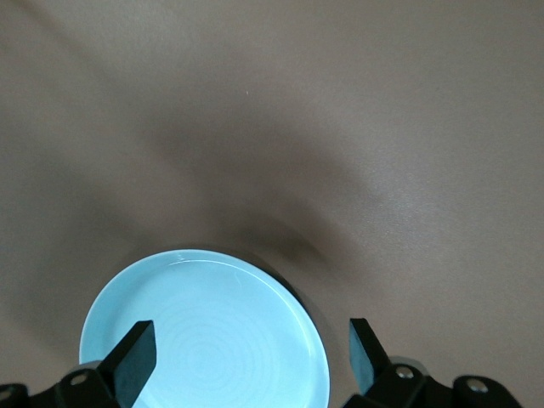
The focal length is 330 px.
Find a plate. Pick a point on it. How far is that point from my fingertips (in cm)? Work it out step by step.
Where the fingertips would meet: at (252, 325), depth ≈ 16.4 cm
Plate: at (239, 342), depth ≈ 24.0 cm
Ahead = object depth - fingertip depth = 24.0 - 16.4 = 7.6 cm
Right of the fingertips ≈ -1.5 cm
Down from the fingertips ≈ 4.0 cm
Distance = sqrt(ahead^2 + right^2 + down^2) = sqrt(7.6^2 + (-1.5)^2 + 4.0^2) = 8.7 cm
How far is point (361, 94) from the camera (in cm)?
21.5
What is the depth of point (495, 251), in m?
0.213
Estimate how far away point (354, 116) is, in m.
0.217
